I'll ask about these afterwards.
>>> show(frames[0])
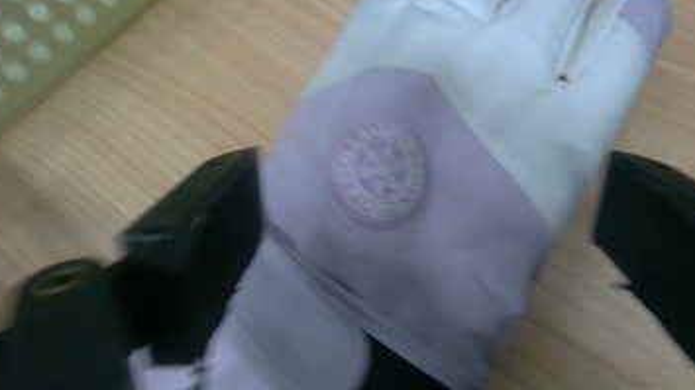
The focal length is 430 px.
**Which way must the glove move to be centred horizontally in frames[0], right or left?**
Left.

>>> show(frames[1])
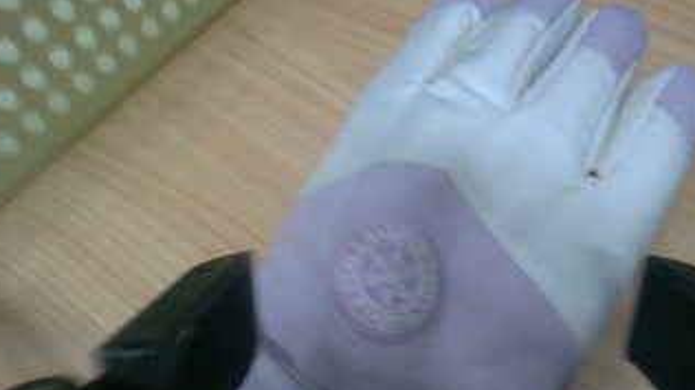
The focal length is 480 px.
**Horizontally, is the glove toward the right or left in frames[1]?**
Right.

